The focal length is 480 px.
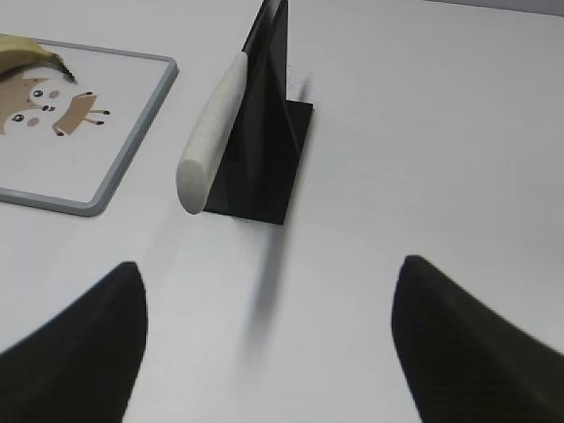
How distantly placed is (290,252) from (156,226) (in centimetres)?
11.9

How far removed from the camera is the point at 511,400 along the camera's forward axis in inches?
2.85

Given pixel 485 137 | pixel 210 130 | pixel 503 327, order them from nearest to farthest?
pixel 503 327
pixel 210 130
pixel 485 137

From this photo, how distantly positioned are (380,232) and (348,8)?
0.34 meters

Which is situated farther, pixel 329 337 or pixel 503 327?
pixel 329 337

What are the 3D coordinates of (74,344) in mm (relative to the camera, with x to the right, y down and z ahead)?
(-34, 22, 80)

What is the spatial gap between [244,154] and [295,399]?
177mm

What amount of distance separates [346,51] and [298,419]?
40.8cm

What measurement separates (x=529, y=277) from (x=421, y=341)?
0.33 meters

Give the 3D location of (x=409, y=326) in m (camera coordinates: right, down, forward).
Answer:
(0.029, 0.026, 0.111)

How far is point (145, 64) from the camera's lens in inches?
20.91

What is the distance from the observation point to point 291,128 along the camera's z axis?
1.407ft

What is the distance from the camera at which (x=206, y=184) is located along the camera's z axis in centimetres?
26.4

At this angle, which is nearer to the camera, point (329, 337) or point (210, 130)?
point (210, 130)

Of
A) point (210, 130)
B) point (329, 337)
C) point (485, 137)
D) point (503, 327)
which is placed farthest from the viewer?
point (485, 137)

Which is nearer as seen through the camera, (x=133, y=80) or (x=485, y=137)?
(x=485, y=137)

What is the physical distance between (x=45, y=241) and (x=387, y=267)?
0.28 metres

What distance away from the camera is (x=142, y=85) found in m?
0.51

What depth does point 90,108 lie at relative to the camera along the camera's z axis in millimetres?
489

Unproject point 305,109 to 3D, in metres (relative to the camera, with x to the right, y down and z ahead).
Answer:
(0.024, -0.106, 0.493)

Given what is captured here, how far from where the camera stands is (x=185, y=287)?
37.8 cm

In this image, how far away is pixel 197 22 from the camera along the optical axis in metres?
0.59

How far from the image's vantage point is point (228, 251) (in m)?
0.40
